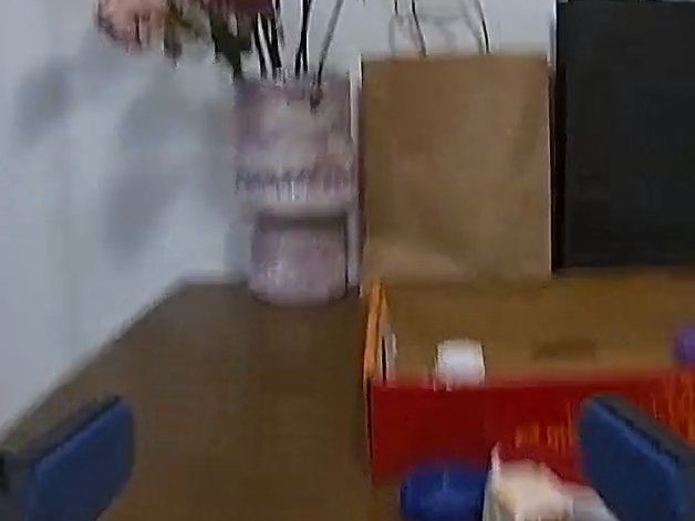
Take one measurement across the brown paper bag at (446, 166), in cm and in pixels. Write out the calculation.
True span: about 20.6 cm
Edges: (362, 169), (550, 164)
Span in the image = sqrt((550 - 362)^2 + (169 - 164)^2) = 188 px
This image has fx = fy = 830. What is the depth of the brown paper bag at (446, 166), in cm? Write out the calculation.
Depth = focal length * true span / span in the image = 830 * 20.6 / 188 = 90.9 cm
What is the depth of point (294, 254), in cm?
87.1
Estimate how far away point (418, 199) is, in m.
0.890
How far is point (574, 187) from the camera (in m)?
0.819
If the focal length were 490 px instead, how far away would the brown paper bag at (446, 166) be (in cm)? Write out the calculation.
Depth = focal length * true span / span in the image = 490 * 20.6 / 188 = 53.7 cm
